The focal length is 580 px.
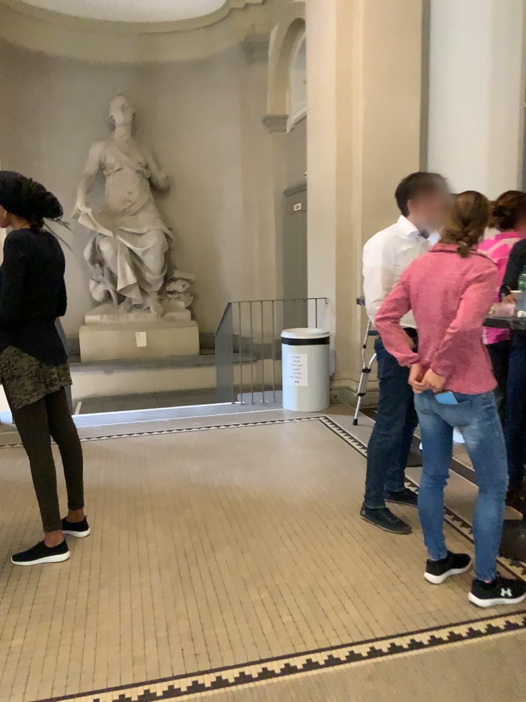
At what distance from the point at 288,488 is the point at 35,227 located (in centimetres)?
205

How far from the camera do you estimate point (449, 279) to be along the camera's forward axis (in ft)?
7.41

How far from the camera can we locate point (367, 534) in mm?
2939

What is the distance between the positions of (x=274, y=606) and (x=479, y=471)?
990 mm

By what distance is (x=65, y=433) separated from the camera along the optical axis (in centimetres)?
288

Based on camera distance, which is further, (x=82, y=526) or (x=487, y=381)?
(x=82, y=526)

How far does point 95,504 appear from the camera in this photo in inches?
133

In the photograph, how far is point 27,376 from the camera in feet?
8.52

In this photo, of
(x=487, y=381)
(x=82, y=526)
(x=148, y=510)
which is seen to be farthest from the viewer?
(x=148, y=510)

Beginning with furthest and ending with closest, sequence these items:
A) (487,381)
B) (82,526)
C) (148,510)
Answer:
1. (148,510)
2. (82,526)
3. (487,381)

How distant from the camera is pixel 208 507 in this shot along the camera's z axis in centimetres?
330

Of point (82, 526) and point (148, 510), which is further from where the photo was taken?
point (148, 510)

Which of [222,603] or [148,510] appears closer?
[222,603]

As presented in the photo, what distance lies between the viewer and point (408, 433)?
301 cm

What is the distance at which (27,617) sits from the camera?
2322mm

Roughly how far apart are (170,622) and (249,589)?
1.22 feet

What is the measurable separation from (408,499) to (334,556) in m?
0.65

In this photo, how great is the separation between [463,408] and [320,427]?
2453mm

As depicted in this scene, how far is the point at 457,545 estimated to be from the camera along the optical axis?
109 inches

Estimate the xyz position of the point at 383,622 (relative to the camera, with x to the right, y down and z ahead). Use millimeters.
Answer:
(460, 1053, 2246)

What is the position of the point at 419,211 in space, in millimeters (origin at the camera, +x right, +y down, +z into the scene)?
(660, -586, 2480)

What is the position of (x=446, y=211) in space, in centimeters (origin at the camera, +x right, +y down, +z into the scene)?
(72, -55, 231)

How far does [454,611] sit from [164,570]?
4.11ft
